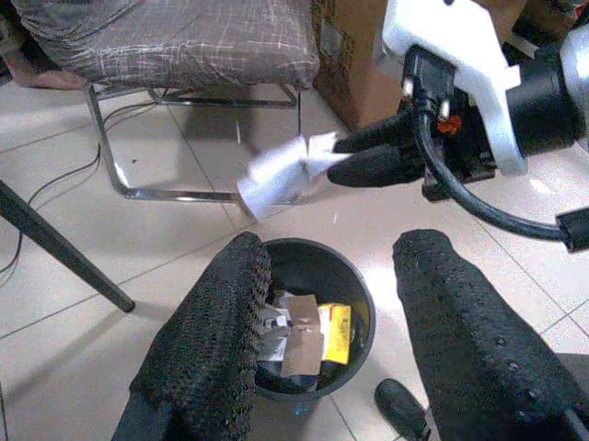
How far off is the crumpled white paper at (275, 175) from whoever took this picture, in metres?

About 0.223 metres

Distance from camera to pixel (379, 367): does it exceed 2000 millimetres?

No

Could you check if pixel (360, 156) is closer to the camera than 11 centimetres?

No

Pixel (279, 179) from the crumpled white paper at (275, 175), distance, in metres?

About 0.004 metres

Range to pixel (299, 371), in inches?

About 23.4 inches

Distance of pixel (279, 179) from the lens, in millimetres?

About 224 millimetres

